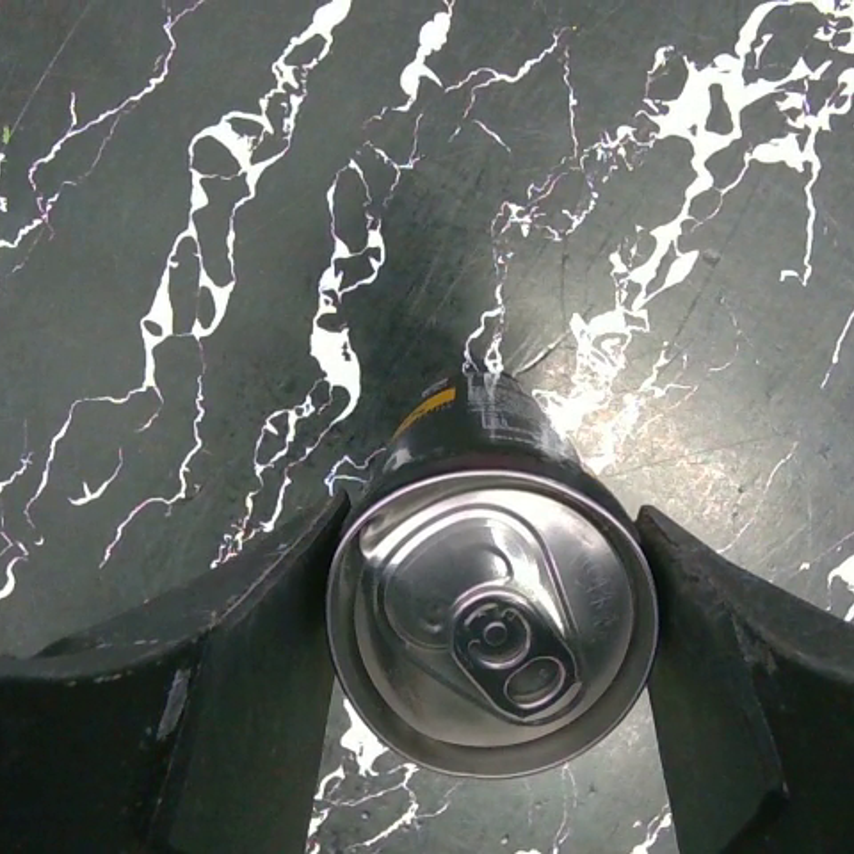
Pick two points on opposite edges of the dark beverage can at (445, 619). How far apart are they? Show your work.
Actual span ≈ 5.5 cm
Opposite edges: (349, 699), (606, 488)
Apparent span = √((606 - 349)² + (699 - 488)²) = 333 px
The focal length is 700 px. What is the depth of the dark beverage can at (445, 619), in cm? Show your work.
Depth = focal length · actual span / apparent span = 700 · 5.5 / 333 = 11.6 cm
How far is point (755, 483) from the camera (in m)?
0.264
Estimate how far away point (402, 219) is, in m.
0.242
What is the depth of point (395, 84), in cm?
23.5
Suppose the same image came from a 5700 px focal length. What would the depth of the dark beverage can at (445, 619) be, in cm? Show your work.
Depth = focal length · actual span / apparent span = 5700 · 5.5 / 333 = 94.1 cm
